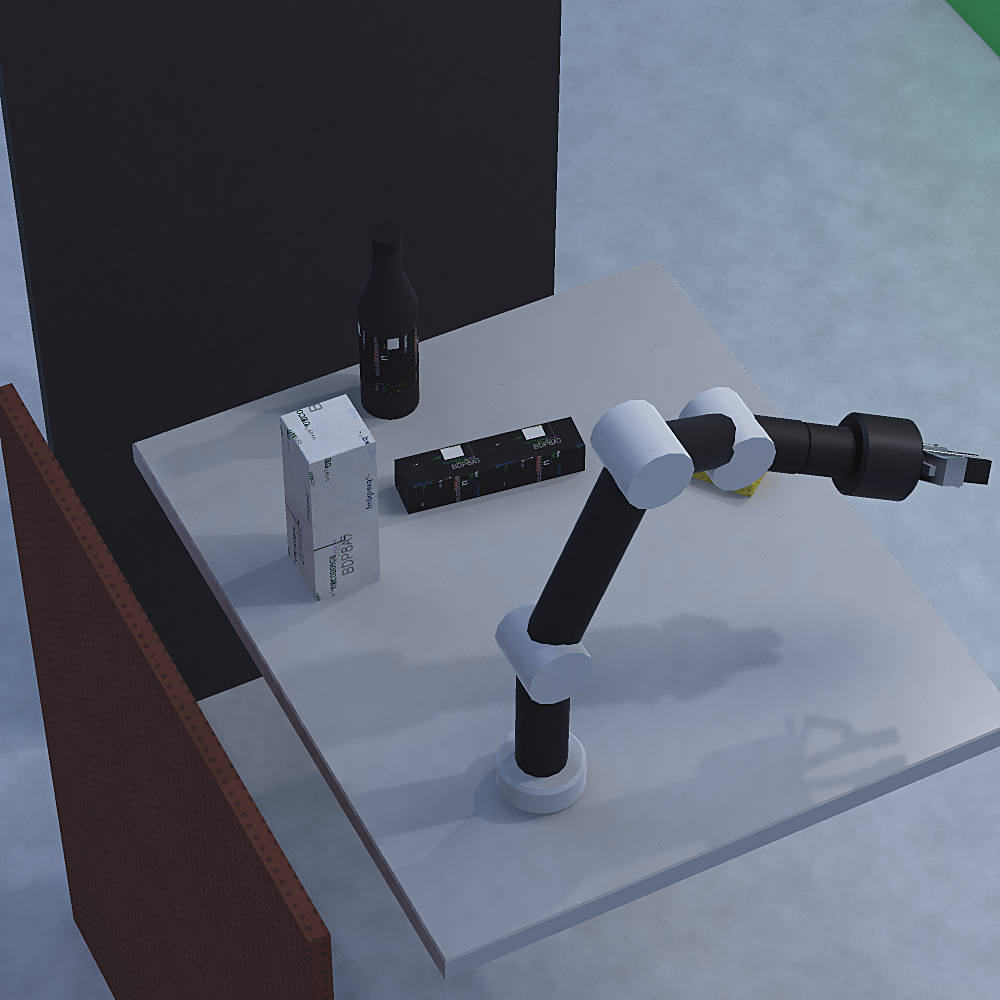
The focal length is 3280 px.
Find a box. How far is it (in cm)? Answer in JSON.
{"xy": [331, 497], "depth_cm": 308.1}
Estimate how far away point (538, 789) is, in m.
2.982
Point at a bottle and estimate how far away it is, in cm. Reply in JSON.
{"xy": [388, 331], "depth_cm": 325.3}
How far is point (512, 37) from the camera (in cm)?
354.1
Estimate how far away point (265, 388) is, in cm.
373.5
